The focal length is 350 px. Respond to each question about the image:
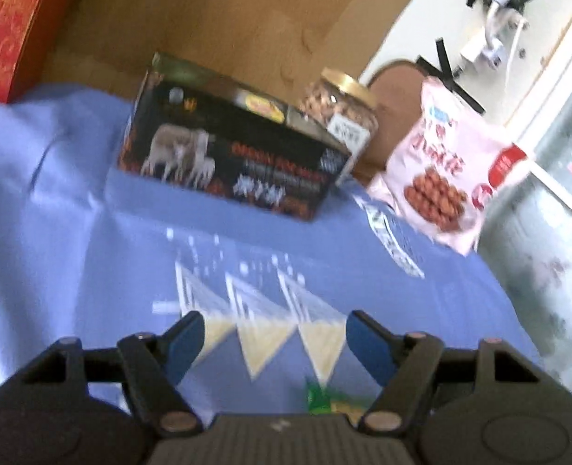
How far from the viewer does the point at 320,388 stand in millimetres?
187

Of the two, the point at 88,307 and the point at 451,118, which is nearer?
the point at 88,307

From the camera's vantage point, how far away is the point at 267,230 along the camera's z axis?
30.1cm

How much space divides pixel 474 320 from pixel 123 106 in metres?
0.484

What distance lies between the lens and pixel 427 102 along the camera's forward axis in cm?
50.2

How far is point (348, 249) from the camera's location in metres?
0.359

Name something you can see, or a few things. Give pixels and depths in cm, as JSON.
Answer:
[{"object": "black box", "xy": [226, 155], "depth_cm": 27.9}, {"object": "blue cloth", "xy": [16, 220], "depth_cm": 15.3}]

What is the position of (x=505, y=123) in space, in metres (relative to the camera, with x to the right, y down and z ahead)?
(0.506, -0.251, 0.653)

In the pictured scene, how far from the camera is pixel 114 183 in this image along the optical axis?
0.762 feet

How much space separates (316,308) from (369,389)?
0.233 ft

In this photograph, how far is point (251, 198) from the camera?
315mm

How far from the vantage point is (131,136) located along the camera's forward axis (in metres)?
0.242

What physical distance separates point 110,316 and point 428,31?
576 millimetres

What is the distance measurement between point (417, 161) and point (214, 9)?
1.248ft

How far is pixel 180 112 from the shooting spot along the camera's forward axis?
0.243 meters

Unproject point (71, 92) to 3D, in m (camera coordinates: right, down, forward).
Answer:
(-0.232, -0.153, 0.300)

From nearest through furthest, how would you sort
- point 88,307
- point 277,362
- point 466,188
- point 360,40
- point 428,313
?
point 88,307 → point 277,362 → point 428,313 → point 360,40 → point 466,188

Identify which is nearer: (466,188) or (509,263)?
(466,188)
